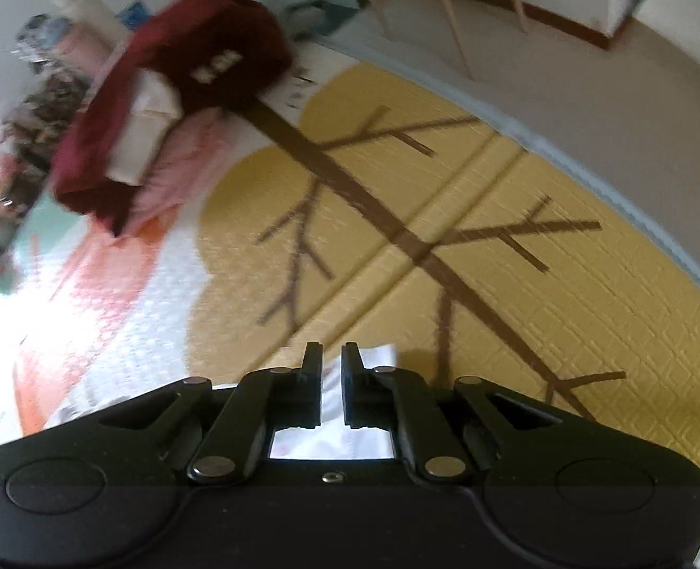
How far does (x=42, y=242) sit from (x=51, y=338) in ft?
0.71

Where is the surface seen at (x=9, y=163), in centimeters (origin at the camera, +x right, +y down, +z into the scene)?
(-66.6, -23.0, 53.0)

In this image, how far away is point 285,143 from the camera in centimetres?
31.6

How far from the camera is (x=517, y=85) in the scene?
106.4cm

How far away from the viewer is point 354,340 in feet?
0.77

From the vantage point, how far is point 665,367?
16.1 cm

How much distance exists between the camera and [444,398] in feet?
0.29

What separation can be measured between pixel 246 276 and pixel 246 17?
231 mm

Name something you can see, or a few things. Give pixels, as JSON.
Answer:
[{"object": "white garment", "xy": [377, 356]}]

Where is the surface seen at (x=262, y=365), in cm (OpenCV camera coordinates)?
(-5.7, 5.4, 25.3)

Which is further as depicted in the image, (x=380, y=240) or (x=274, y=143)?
(x=274, y=143)

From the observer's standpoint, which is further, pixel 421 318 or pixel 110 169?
pixel 110 169

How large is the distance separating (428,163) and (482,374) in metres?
0.14

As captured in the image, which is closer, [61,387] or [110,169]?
[110,169]

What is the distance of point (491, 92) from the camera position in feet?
3.58

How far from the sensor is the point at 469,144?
9.88 inches

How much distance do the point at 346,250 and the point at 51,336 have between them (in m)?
0.38

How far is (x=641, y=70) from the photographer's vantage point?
90.6 cm
